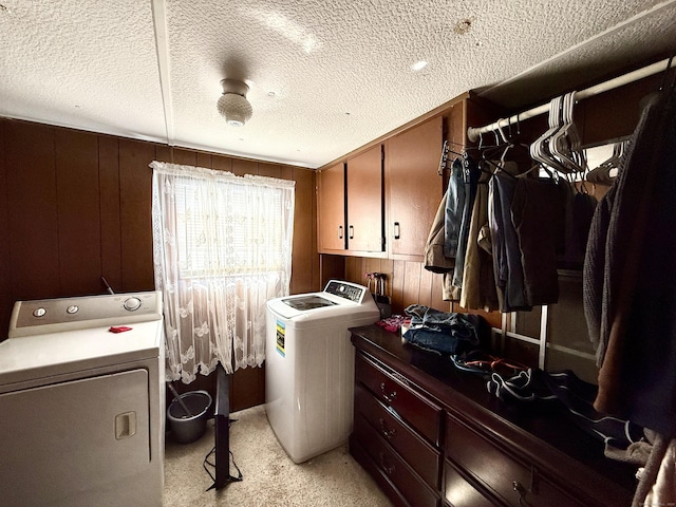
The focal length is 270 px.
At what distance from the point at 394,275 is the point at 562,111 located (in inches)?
56.8

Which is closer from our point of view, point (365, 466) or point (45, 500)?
point (45, 500)

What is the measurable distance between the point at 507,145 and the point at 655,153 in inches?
21.9

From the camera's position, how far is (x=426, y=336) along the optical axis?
1.46m

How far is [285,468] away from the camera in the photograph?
178 centimetres

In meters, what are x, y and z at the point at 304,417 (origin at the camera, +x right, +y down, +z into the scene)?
(-0.22, 1.10, 1.78)

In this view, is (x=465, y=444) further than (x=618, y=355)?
Yes

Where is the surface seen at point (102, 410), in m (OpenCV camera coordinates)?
(-1.08, 0.72, 1.22)

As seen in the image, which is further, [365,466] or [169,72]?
[365,466]

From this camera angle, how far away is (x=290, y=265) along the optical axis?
2.50 m

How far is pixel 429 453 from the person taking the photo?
4.03ft

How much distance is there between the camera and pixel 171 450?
1920mm

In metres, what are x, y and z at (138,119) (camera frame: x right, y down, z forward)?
(-1.21, -0.81, 1.61)

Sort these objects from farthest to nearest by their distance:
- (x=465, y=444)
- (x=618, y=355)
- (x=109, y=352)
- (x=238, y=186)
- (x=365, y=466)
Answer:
(x=238, y=186) → (x=365, y=466) → (x=109, y=352) → (x=465, y=444) → (x=618, y=355)

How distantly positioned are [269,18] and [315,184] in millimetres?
1784

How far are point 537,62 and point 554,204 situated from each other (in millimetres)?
578

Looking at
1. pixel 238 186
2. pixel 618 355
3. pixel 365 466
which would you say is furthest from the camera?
pixel 238 186

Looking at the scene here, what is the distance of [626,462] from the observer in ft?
2.29

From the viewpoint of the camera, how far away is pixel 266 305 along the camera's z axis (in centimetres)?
222

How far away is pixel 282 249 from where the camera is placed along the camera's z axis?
2.42m

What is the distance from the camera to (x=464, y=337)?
1395 mm

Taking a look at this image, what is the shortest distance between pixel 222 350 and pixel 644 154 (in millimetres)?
2497

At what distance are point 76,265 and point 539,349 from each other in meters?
2.81
